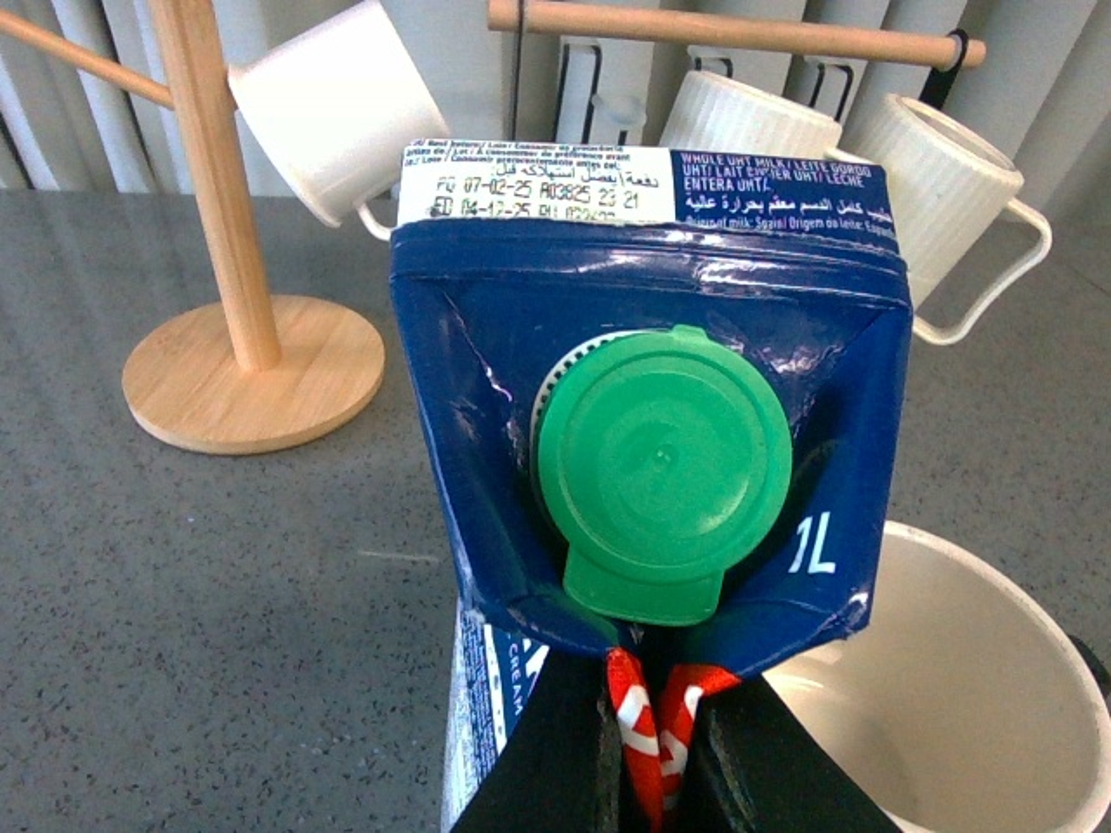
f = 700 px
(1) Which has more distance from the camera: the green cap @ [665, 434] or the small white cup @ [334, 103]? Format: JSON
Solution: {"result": "small white cup"}
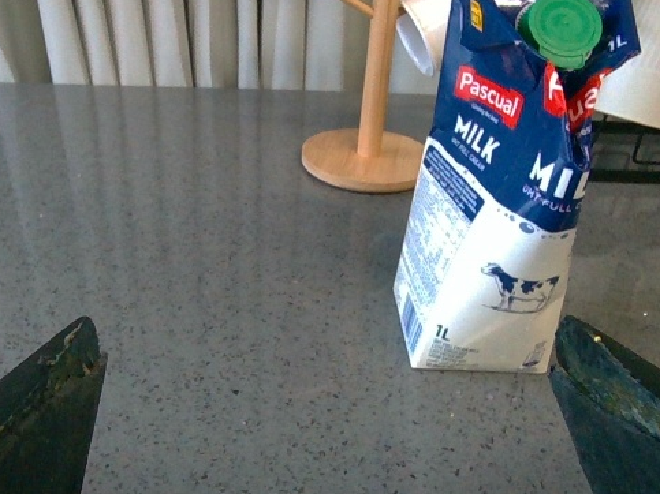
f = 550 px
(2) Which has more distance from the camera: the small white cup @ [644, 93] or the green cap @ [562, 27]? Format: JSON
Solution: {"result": "small white cup"}
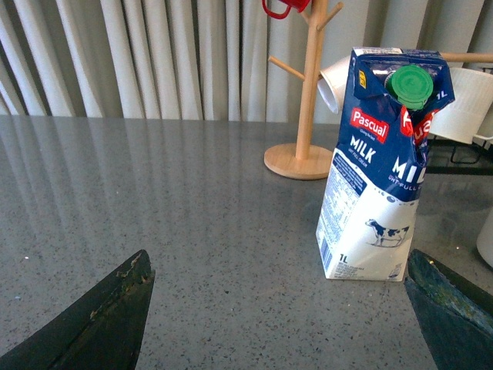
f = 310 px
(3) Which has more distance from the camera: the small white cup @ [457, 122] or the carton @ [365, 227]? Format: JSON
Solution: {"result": "small white cup"}
